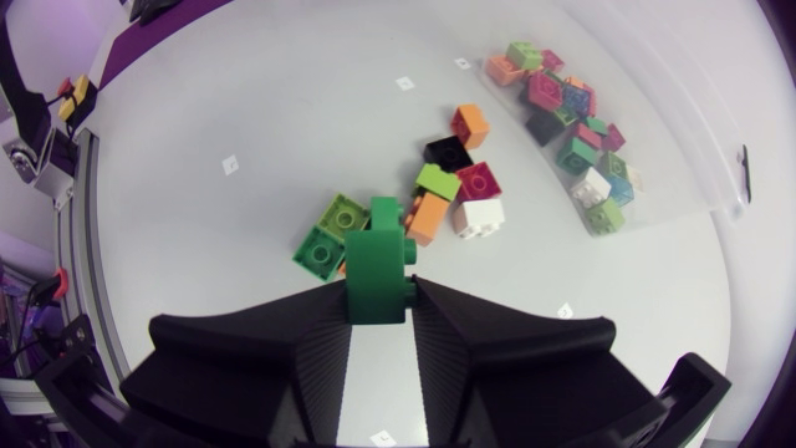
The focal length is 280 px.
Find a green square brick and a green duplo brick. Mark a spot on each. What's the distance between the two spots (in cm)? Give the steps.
Green square brick: at (346, 215), depth ≈ 21.7 cm
Green duplo brick: at (603, 215), depth ≈ 20.9 cm
Difference in the image plane ≈ 23.5 cm
Depth difference = 21.7 - 20.9 = 0.8 cm
Total distance = √(difference in the image plane² + depth difference²) = √(23.5² + 0.8²) = 23.5 cm
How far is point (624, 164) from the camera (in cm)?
16.3
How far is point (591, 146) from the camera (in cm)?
19.1
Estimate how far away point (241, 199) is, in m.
0.233
